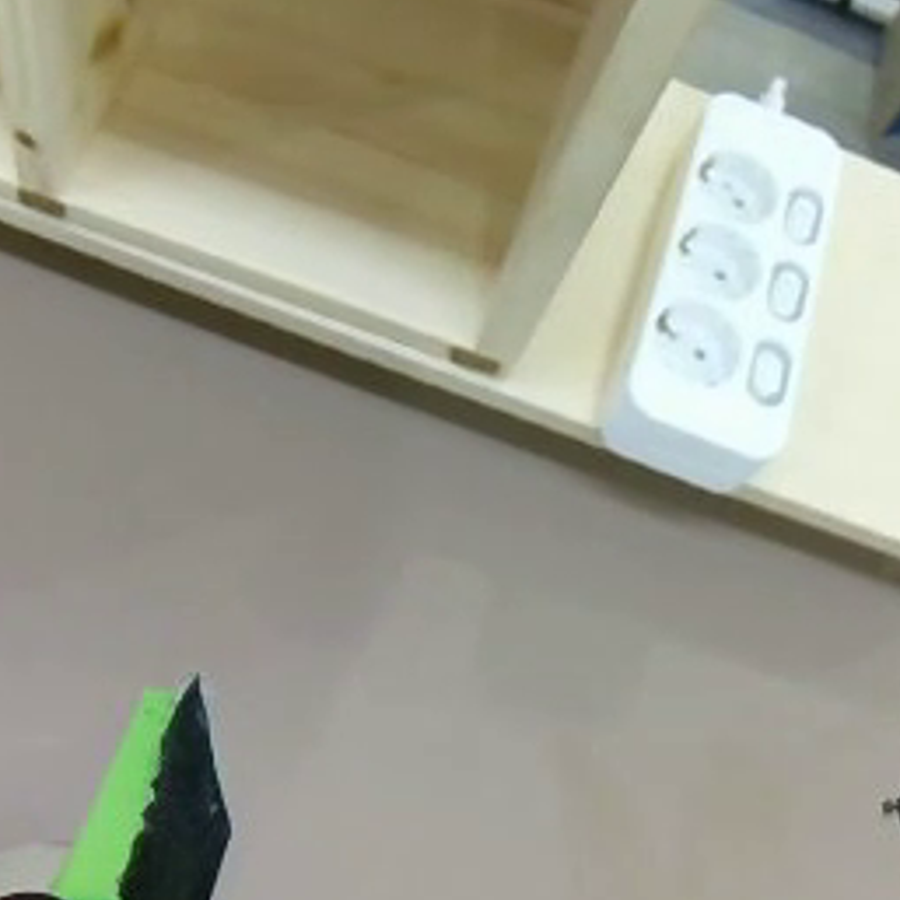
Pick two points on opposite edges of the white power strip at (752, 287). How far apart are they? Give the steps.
Actual size: about 7.0 cm
Edges: (659, 258), (813, 307)
Size in the image = sqrt((813 - 659)^2 + (307 - 258)^2) = 162 px
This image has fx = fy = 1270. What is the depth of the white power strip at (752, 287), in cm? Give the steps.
Distance = focal length * actual size / size in the image = 1270 * 7.0 / 162 = 54.9 cm
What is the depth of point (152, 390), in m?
0.534
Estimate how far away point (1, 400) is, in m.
0.512
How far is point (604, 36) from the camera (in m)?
0.359
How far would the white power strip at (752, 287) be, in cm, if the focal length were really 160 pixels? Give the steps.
Distance = focal length * actual size / size in the image = 160 * 7.0 / 162 = 6.9 cm
